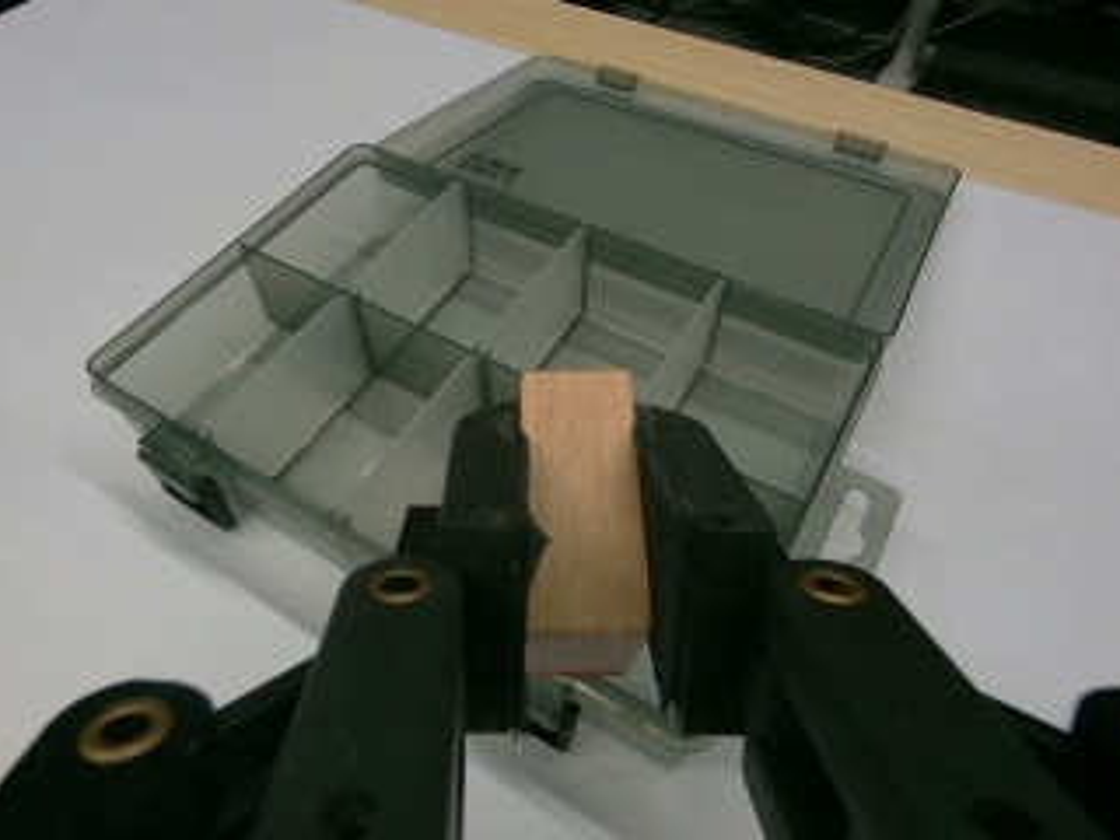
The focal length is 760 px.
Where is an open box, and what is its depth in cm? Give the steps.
Location: (348, 376)
Endpoints: (137, 318), (903, 300)
Size in pixels = sqrt((903 - 137)^2 + (318 - 300)^2) = 766 px
Physical size ≈ 25.6 cm
Depth = focal length * physical size / size in pixels = 760 * 25.6 / 766 = 25.4 cm
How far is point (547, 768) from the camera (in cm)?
19.0
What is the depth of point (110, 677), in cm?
20.7
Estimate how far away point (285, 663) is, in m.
0.208
